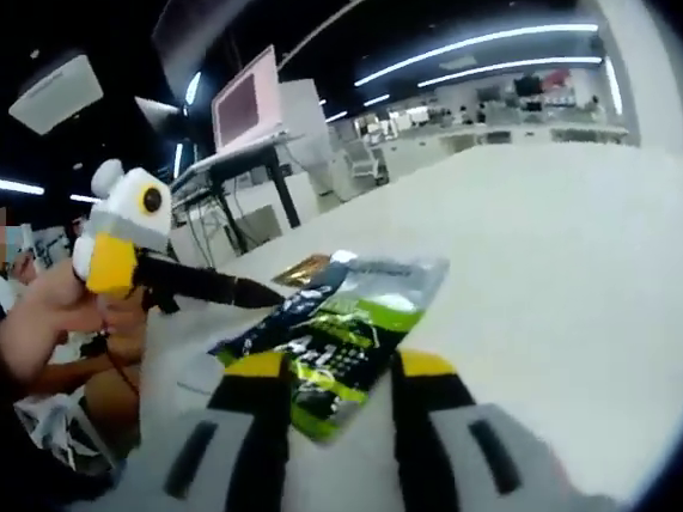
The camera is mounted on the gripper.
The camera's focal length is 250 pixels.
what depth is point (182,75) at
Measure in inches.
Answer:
24.5 inches
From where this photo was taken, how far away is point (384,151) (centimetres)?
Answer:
289.3 centimetres
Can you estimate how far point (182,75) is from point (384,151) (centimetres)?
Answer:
261.5 centimetres
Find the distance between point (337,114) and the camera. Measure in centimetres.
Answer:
509.4 centimetres
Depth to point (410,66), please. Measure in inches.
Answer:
149.4 inches
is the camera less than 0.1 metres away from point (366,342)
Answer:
no
